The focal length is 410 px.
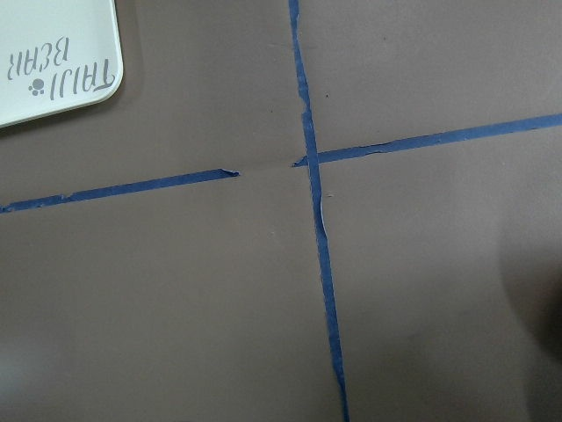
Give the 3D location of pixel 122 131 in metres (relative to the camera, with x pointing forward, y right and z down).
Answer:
(0.425, -0.167, -0.082)

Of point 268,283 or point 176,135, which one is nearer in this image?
point 268,283

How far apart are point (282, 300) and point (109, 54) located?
0.31m

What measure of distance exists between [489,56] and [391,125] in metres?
0.10

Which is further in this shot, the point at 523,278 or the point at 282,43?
the point at 282,43

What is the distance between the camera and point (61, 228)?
1.421 ft

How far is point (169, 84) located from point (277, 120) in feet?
0.40

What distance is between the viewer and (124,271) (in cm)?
41.7

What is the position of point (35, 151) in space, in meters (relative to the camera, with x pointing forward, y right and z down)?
(0.444, -0.270, -0.064)

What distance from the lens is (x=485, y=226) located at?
13.94 inches

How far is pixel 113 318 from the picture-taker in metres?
0.42

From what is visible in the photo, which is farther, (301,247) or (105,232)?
(105,232)

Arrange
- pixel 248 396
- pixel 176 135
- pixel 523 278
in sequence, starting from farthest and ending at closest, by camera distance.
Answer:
1. pixel 176 135
2. pixel 248 396
3. pixel 523 278

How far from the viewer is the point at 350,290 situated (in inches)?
14.67

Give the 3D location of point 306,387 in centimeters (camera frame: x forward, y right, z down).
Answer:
(37.6, 2.2, 16.4)

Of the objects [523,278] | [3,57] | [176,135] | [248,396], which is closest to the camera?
[523,278]

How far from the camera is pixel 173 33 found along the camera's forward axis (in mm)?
420

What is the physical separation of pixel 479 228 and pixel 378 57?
0.18m

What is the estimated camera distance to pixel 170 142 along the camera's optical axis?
414mm

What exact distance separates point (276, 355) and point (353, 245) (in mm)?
127

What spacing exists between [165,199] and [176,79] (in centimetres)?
12.3

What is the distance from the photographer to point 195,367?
1.302ft

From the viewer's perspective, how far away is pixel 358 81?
381 mm
